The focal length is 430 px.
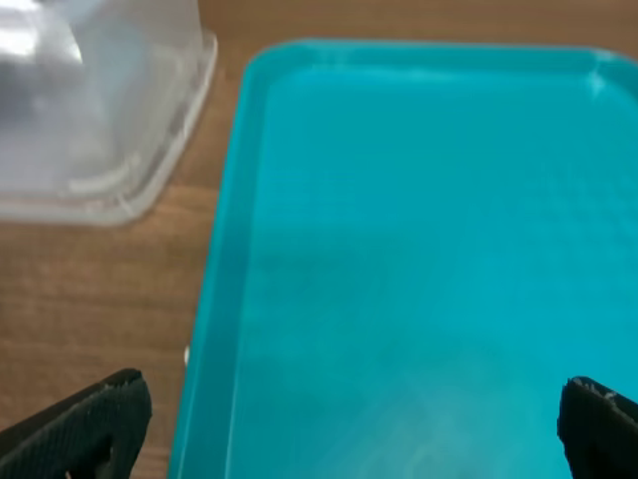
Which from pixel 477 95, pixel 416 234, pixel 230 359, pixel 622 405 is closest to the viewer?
pixel 622 405

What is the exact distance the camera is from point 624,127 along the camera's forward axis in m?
0.278

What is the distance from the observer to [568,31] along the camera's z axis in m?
0.373

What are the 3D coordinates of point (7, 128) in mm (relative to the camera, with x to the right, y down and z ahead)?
(-173, -62, 256)

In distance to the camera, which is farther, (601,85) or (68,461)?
(601,85)

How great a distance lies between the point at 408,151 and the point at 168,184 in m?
0.142

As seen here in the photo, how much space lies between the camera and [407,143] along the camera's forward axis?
0.268 m

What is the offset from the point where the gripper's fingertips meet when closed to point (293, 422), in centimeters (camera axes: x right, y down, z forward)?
(-1.7, 3.5, 7.0)

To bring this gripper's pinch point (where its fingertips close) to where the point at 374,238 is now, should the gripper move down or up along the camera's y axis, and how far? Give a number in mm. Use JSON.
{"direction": "up", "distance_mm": 34}

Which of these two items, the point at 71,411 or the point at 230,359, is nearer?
the point at 71,411

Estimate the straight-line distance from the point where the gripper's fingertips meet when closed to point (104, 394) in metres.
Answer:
0.049

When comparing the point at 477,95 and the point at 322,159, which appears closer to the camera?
the point at 322,159

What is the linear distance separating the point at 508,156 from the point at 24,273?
10.54 inches

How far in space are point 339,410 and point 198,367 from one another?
56 mm

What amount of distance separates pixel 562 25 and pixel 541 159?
209 millimetres

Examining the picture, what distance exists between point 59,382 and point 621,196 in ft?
0.974

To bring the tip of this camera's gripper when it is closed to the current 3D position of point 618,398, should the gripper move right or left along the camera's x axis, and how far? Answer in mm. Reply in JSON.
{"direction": "right", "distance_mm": 48}

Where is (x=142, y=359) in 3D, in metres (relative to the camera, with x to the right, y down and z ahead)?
(-0.072, 0.050, 0.184)

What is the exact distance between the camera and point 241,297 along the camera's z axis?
7.84 inches

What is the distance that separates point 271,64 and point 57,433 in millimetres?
285

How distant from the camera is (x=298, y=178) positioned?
0.816 ft

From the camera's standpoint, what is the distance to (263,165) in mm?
256

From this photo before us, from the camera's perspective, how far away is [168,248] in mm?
221

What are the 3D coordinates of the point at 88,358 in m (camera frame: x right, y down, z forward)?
(-0.094, 0.049, 0.185)

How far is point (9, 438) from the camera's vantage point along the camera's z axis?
0.067 m

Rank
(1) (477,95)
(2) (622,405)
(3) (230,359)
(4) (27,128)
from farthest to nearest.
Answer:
(1) (477,95)
(4) (27,128)
(3) (230,359)
(2) (622,405)

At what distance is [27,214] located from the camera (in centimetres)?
23.2
